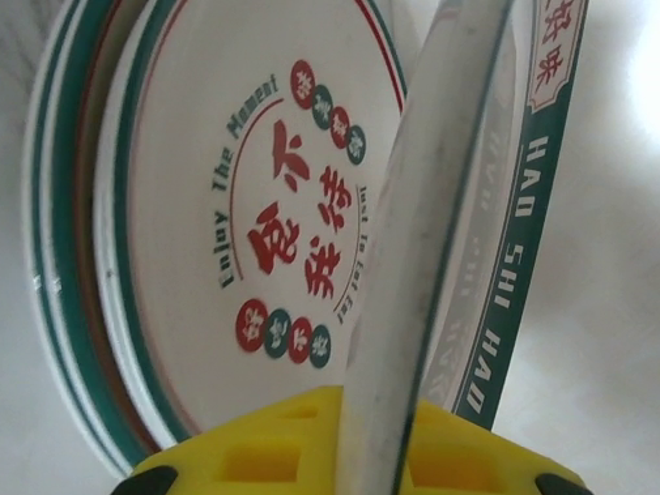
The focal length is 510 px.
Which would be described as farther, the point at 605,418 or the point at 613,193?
the point at 605,418

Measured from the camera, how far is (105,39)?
0.104m

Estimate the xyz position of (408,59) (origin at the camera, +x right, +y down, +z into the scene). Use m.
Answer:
(0.049, -0.117, 0.318)

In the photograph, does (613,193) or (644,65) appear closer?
(644,65)

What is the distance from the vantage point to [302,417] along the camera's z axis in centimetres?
8.0

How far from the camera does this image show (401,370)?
52mm

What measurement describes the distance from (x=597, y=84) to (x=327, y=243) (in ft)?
0.617

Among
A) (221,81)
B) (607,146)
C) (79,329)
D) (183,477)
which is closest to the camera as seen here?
(183,477)

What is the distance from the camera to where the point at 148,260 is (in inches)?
4.48

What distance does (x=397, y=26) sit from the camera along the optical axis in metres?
0.315

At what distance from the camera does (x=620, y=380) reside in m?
0.319

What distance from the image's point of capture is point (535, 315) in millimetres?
333

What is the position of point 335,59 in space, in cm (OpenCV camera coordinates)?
(0.2, -7.1, 19.5)

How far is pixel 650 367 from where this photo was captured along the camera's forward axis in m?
0.308

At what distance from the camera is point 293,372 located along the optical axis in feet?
0.586

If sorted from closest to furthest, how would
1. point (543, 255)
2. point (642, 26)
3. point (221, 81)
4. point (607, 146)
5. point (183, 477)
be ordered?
point (183, 477) → point (221, 81) → point (642, 26) → point (607, 146) → point (543, 255)

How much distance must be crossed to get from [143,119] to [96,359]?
5.1 centimetres

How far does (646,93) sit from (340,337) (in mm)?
210

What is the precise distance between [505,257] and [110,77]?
13.7cm

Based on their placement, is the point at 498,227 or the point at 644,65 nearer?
the point at 498,227

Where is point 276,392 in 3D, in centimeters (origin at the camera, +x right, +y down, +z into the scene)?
(-1.7, 4.8, 16.9)

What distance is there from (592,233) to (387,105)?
155 mm

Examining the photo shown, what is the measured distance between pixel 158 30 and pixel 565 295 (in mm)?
290
